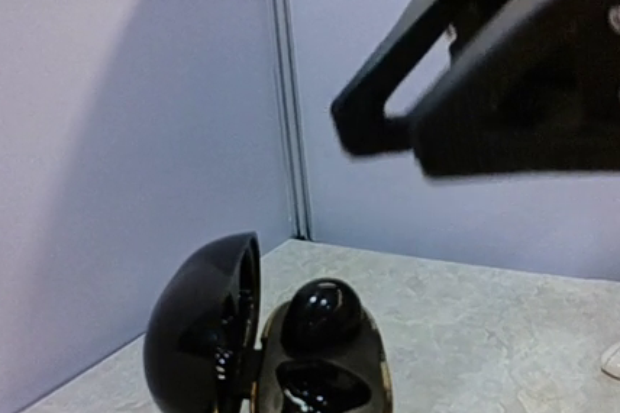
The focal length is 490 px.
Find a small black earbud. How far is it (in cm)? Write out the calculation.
Location: (325, 313)
Edge pixels: (283, 322), (361, 306)
Apparent size = sqrt((361 - 283)^2 + (322 - 306)^2) = 80 px
True size: about 1.6 cm
Distance = focal length * true size / apparent size = 490 * 1.6 / 80 = 9.8 cm
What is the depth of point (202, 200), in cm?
80.0
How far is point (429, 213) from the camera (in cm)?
88.9
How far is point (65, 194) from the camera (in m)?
0.580
